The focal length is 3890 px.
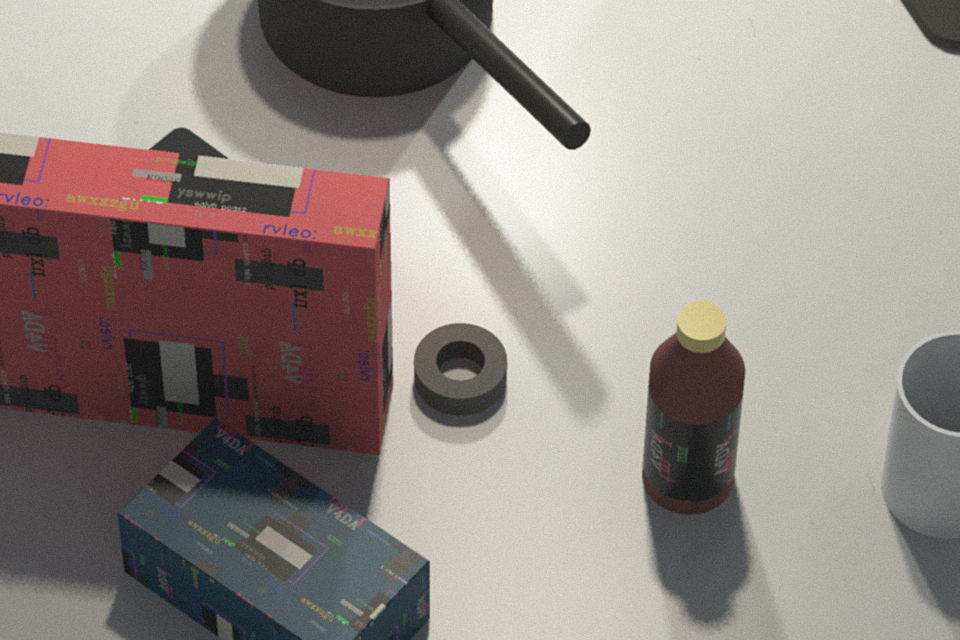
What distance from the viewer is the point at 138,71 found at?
8.859 ft

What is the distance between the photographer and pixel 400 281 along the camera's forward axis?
102.07 inches

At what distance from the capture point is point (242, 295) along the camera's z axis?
2.390m

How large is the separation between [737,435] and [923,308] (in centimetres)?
20.8

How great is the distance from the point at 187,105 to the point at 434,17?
19.1 cm

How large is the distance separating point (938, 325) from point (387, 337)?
0.377 meters

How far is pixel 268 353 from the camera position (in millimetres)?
2435

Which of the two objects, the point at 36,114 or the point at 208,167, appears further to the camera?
the point at 36,114

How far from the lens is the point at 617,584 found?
2450 mm

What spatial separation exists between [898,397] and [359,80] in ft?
1.583

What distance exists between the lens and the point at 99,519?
2477 mm

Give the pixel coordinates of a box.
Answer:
(267, 550)

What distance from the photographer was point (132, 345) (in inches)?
96.44

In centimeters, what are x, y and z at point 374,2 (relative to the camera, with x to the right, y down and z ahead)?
(-7.4, -22.3, 273.5)

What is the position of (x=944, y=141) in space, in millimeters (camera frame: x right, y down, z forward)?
(319, -122, 2668)

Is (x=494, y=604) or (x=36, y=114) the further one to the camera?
(x=36, y=114)

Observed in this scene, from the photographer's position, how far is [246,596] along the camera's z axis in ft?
7.754

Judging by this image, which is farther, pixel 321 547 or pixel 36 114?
pixel 36 114
